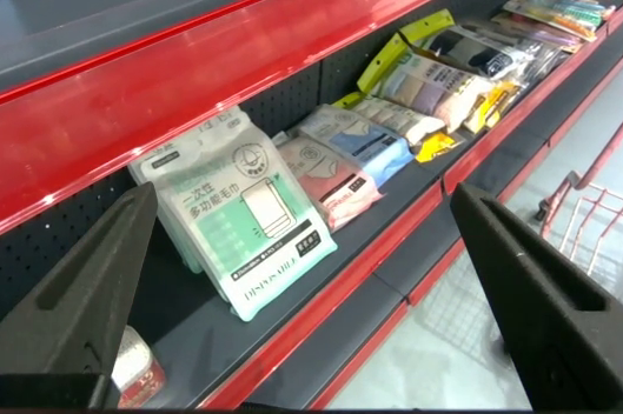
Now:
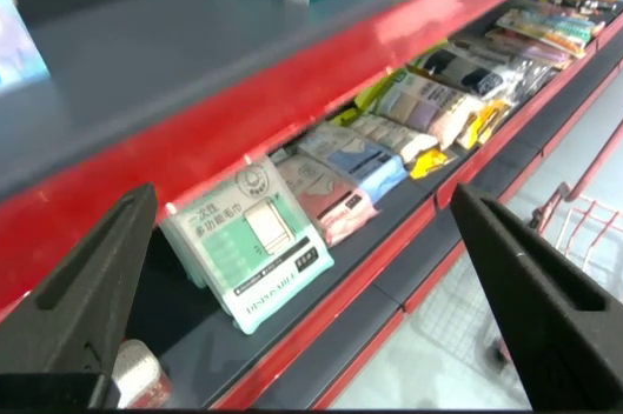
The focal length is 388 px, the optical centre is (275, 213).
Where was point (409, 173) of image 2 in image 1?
[414, 156]
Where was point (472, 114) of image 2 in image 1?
[481, 96]
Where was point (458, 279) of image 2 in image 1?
[463, 271]
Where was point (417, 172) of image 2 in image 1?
[423, 155]
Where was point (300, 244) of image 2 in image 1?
[302, 227]
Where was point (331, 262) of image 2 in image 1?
[334, 247]
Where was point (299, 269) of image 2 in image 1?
[301, 254]
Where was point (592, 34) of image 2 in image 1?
[603, 18]
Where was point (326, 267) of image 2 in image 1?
[329, 252]
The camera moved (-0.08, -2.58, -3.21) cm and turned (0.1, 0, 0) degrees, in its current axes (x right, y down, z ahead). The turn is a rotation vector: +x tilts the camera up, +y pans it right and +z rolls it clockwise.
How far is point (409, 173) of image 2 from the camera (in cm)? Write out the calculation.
Match in image 1: (414, 156)
Lens distortion: small
With the camera's turn undone = (414, 156) rotated by (-0.1, 0, 0) degrees = (414, 157)
Disparity in y = 157 - 173 = -16 px
Pixels from centre = 157 - 213 = -56 px
Depth = (focal length * move down - pixels from centre * move ahead) / disparity = (388 * (-2.58) - (-56) * (-3.21)) / (-16) = (-1001.04 - 179.76) / (-16) = -1180.8 / (-16) = 73.8 cm
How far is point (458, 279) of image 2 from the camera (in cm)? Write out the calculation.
Match in image 1: (463, 271)
Lens distortion: small
With the camera's turn undone = (463, 271) rotated by (-0.1, 0, 0) degrees = (463, 272)
Disparity in y = 272 - 279 = -7 px, too small to triangulate
Estimated depth: about 114.5 cm
